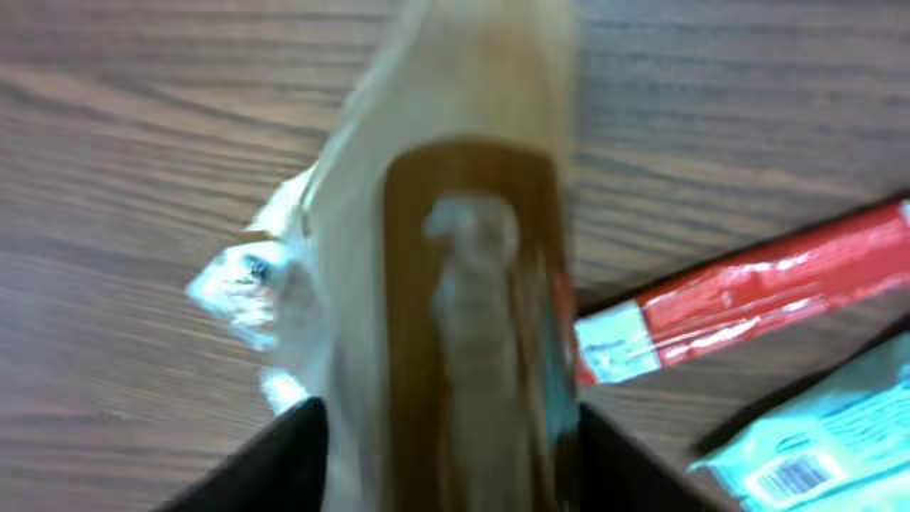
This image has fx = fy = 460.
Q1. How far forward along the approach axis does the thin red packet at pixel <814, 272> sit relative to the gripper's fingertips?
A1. 6.2 centimeters

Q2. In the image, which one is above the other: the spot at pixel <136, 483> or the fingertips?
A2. the fingertips

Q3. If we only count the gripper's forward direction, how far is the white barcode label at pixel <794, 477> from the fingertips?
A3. 5.0 centimeters

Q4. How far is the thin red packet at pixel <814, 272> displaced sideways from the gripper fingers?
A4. right: 11.8 centimeters

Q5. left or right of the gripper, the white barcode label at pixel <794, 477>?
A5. right

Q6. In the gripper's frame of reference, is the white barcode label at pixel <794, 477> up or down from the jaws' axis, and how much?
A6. down: 7.6 centimeters

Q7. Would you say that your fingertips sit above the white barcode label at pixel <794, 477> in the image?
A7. yes

